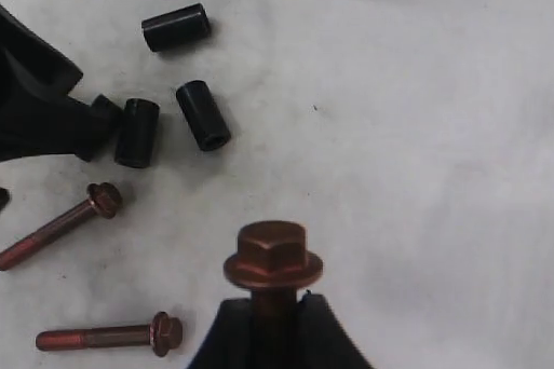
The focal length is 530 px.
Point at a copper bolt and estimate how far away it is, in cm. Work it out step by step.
Pixel: (105, 202)
Opposite edges: (3, 250), (119, 192)
Span in pixels = √((119 - 3)² + (250 - 192)²) = 130 px
Real span ≈ 6.3 cm
Depth = focal length · real span / span in pixels = 530 · 6.3 / 130 = 25.7 cm
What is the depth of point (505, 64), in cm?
24.5
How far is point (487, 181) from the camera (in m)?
0.236
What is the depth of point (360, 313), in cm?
23.7
